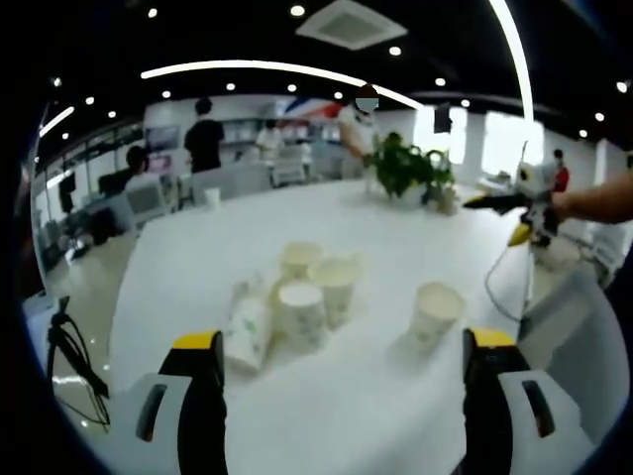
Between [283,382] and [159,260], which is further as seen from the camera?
[159,260]

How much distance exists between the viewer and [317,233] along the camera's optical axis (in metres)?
0.620

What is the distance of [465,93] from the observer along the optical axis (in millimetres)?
2956

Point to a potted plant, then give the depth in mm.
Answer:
[405,170], 762 mm

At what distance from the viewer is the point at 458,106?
379.2cm

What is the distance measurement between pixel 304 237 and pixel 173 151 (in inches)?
113.18

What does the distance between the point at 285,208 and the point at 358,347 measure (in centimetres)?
67.8

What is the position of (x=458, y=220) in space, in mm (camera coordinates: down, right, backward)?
(-75, 593, -747)

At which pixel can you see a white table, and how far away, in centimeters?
[395,247], 53.6 centimeters

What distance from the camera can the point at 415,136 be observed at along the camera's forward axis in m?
5.179

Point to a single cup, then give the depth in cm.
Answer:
(435,314), 20.8 cm

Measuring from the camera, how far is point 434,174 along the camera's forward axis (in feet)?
2.457

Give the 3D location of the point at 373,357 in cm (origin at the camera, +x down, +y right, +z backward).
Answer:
(16.1, 7.4, -24.4)

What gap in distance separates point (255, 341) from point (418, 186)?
84.9 cm

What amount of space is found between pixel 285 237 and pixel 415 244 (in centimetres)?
36.8

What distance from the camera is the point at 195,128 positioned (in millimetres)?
1846

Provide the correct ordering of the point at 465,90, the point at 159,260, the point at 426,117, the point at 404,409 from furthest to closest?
the point at 426,117
the point at 465,90
the point at 159,260
the point at 404,409

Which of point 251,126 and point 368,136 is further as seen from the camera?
point 251,126

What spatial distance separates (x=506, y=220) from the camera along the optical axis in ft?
2.569

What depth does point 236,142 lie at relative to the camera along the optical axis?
14.472 ft
